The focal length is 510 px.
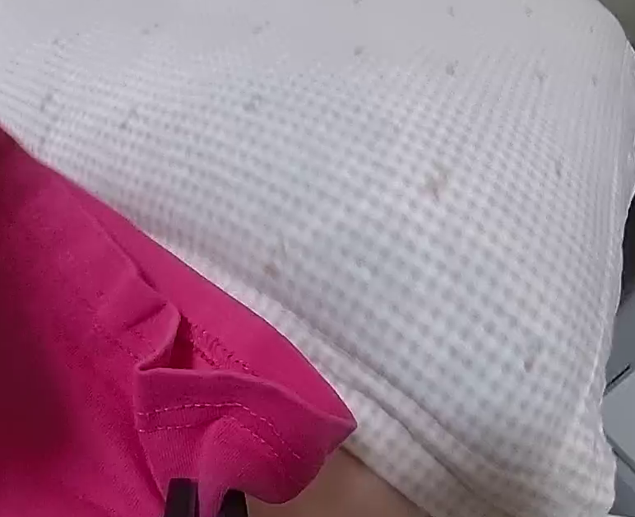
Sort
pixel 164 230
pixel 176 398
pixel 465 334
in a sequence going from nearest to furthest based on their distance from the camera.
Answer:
pixel 176 398 → pixel 465 334 → pixel 164 230

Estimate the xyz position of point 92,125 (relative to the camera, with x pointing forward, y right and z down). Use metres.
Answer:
(0.211, -0.100, -0.065)

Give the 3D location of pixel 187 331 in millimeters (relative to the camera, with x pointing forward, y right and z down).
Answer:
(131, -35, 19)

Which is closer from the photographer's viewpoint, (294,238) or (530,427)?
(530,427)

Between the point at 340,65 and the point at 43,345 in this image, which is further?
the point at 340,65

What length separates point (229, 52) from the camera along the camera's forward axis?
8.72 inches

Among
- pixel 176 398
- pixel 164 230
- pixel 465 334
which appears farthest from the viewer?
pixel 164 230

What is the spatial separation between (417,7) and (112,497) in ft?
0.869

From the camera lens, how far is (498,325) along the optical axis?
0.139 meters

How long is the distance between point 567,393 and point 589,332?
0.021m

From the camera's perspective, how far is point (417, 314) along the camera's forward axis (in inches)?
5.75

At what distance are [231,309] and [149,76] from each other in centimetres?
14.3

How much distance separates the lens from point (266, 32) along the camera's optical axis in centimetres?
23.1

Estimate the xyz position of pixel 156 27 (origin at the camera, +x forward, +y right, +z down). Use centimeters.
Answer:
(24.9, -8.0, -13.1)

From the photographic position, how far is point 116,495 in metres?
0.122

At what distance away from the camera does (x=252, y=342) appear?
129 mm

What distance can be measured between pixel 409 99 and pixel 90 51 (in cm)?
17.5

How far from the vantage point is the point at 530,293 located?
14.3 centimetres

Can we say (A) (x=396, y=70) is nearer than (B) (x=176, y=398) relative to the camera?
No

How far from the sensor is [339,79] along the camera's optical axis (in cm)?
19.7

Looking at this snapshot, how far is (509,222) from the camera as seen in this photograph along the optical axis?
6.08 inches

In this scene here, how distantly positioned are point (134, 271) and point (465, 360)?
0.320ft

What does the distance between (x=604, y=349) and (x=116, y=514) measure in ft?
0.513
